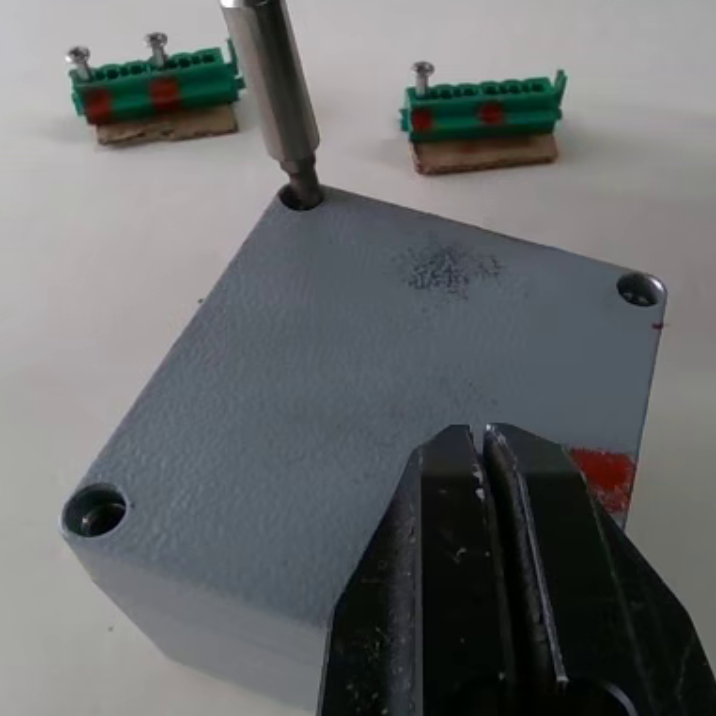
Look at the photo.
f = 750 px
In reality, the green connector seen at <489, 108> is 0.015 m wide.
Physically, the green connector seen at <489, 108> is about 0.048 m in length.
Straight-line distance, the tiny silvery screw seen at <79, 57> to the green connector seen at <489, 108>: 0.118 m.
